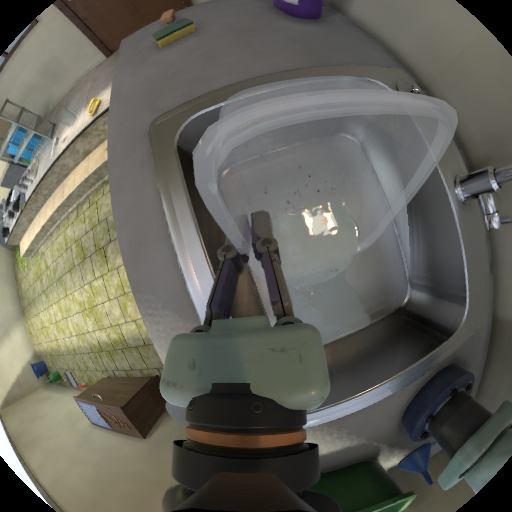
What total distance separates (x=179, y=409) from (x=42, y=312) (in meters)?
2.507

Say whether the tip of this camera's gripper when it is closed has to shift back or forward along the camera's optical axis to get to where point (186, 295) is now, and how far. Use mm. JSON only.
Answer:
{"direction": "forward", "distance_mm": 97}

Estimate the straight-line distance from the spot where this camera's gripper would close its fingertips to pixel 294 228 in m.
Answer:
0.074

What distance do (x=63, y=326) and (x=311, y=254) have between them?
264.8cm

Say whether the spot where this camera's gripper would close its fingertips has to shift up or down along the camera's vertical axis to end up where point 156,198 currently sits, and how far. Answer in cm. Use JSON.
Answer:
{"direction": "up", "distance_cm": 6.1}

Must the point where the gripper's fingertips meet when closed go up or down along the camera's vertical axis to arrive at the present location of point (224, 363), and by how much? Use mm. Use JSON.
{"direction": "down", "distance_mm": 46}

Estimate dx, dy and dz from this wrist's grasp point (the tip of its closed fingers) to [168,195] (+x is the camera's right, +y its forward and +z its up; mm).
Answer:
(-107, 93, 62)

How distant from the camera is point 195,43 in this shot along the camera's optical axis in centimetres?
21.7

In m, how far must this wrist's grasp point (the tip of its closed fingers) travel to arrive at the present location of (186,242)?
0.122

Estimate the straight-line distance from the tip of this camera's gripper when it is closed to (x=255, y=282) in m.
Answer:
0.269

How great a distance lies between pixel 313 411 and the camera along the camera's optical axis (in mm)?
216

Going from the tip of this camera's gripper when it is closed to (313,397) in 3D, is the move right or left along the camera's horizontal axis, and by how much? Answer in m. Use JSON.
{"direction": "right", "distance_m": 0.018}

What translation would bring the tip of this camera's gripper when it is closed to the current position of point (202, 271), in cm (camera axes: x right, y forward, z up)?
(-5.9, 9.2, -3.2)

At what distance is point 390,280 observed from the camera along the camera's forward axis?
1.193 ft

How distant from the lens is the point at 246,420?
36 mm

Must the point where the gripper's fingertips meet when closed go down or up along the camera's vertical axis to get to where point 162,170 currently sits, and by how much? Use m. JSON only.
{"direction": "up", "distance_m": 0.099}

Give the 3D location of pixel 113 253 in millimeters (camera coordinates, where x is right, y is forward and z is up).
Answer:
(-1095, 1227, 19)

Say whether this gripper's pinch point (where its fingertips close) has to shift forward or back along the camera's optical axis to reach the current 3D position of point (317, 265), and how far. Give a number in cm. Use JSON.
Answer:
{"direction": "forward", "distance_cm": 6.3}

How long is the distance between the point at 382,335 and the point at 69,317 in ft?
8.159

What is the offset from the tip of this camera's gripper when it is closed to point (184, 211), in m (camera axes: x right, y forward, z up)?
(-0.083, 0.093, 0.040)
